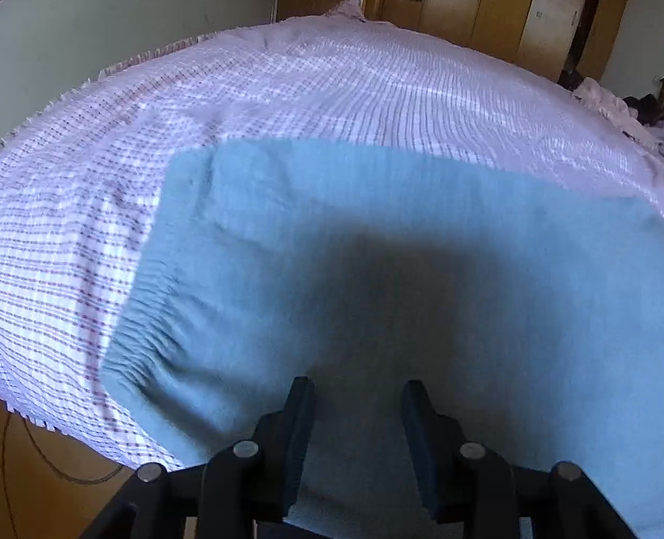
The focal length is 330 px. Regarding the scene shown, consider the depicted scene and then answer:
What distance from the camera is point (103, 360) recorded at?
114 mm

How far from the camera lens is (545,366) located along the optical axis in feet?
0.39

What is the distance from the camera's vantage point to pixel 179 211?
0.529 ft

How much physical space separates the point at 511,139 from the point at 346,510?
1.131 ft

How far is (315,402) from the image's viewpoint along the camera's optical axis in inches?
4.27

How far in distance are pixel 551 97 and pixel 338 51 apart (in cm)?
56.8

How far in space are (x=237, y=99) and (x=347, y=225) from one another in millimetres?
200

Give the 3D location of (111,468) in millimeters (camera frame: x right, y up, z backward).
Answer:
(-445, -367, -437)

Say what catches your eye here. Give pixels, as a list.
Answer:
- wooden floor [12,472]

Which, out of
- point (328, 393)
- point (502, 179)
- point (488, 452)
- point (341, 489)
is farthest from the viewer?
point (502, 179)

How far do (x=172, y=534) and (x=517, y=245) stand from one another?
184 millimetres

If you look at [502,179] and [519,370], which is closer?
[519,370]

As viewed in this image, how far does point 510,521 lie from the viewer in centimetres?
4.2

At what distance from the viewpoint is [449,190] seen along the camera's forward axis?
0.16m

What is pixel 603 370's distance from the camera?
0.379 ft

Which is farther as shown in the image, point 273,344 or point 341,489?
point 273,344

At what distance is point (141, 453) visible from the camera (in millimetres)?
129

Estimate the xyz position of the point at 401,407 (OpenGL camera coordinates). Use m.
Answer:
(0.026, -0.052, -0.112)
